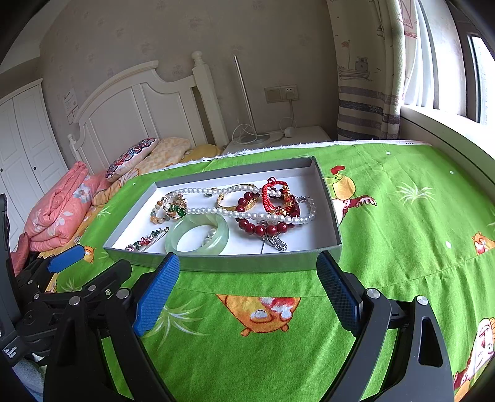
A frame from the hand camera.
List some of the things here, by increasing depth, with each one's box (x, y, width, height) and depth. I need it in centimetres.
1. gray rectangular box: [103, 157, 239, 116], 15.2 cm
2. light green jade bangle: [165, 214, 64, 42], 19.1 cm
3. red braided bracelet: [262, 177, 37, 39], 21.4 cm
4. white nightstand: [223, 126, 108, 28], 83.7 cm
5. patterned pillow: [105, 138, 53, 45], 84.1 cm

